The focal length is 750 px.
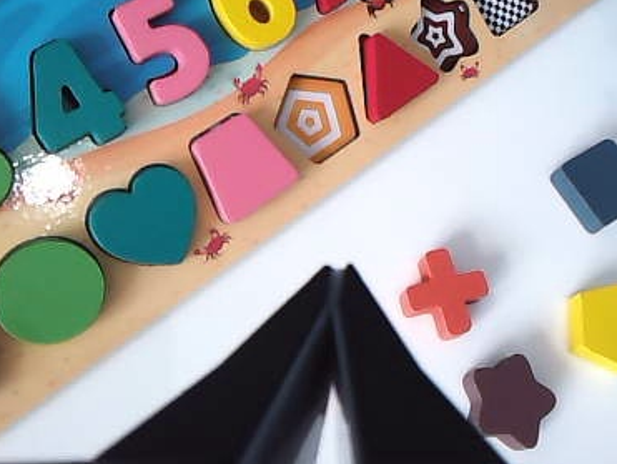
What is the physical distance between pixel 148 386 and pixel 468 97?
7.04 inches

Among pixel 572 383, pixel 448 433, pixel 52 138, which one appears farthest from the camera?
pixel 572 383

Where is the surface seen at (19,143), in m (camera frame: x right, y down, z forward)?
(-0.096, -0.030, 0.262)

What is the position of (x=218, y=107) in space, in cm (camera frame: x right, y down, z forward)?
(-3.4, -4.7, 28.6)

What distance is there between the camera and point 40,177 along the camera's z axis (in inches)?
10.40

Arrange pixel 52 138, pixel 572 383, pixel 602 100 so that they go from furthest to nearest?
pixel 602 100
pixel 572 383
pixel 52 138

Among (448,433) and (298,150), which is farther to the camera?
(298,150)

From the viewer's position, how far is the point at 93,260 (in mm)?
263

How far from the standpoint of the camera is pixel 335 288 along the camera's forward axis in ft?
0.366

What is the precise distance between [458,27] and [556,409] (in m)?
0.167

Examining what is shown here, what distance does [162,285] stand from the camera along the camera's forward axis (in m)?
0.277

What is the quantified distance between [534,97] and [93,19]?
192 mm

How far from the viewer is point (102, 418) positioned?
0.868ft

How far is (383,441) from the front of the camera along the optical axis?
2.82 inches

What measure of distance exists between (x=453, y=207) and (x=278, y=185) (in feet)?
0.249

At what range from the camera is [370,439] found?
0.236 feet

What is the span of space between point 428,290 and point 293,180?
0.067 metres

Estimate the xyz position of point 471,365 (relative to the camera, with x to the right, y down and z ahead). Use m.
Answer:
(0.063, 0.051, 0.290)

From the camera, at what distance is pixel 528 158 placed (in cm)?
32.5

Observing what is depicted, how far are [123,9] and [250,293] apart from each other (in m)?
0.112

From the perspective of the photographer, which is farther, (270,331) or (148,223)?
(148,223)

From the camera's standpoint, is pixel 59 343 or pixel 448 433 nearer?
pixel 448 433

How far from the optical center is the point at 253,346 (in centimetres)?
9.3
